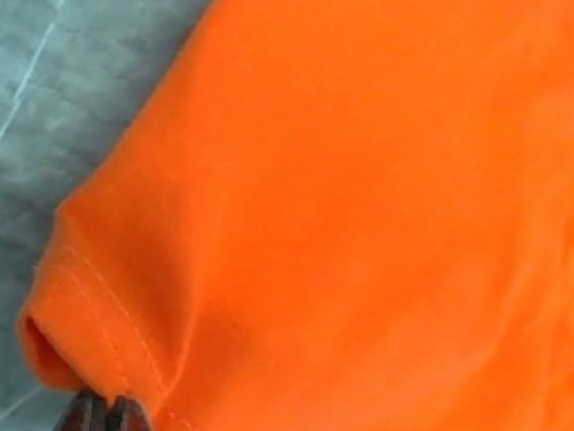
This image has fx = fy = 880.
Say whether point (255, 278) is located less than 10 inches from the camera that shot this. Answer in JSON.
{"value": true}

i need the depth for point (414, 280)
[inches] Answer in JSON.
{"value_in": 9.2}

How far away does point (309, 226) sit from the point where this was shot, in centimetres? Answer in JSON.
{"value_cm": 21.6}

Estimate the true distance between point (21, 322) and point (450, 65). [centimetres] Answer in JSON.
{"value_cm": 12.2}

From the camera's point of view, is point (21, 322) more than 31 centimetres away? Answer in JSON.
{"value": false}

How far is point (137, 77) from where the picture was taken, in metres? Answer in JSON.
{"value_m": 0.187}

